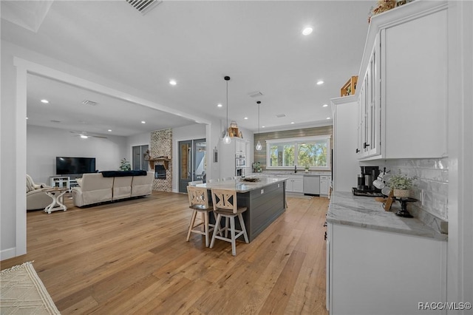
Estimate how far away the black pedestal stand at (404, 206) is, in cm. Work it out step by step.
Edge pixels: (396, 200), (417, 200)
True size: about 16.3 cm
Size in the image = 417 - 396 = 21 px
Focal length: about 180 px
Distance = focal length * true size / size in the image = 180 * 16.3 / 21 = 139.7 cm
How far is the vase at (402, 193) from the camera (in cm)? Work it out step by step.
Edge pixels: (393, 192), (409, 194)
True size: about 12.6 cm
Size in the image = sqrt((409 - 393)^2 + (194 - 192)^2) = 16 px
Distance = focal length * true size / size in the image = 180 * 12.6 / 16 = 141.8 cm
